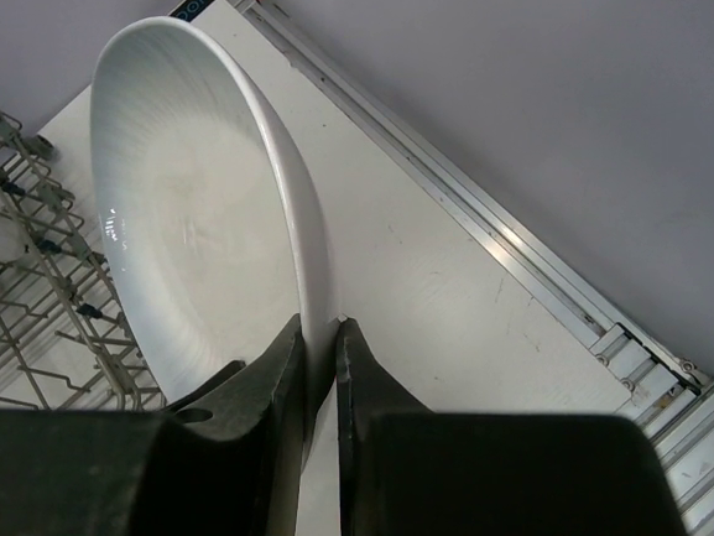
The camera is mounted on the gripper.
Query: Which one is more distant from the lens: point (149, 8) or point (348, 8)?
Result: point (149, 8)
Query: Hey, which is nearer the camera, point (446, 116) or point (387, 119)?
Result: point (446, 116)
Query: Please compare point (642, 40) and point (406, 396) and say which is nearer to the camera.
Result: point (406, 396)
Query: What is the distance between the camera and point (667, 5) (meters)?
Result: about 0.216 metres
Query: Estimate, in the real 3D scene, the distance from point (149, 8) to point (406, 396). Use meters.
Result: about 0.705 metres
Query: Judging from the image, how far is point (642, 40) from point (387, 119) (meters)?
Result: about 0.343 metres
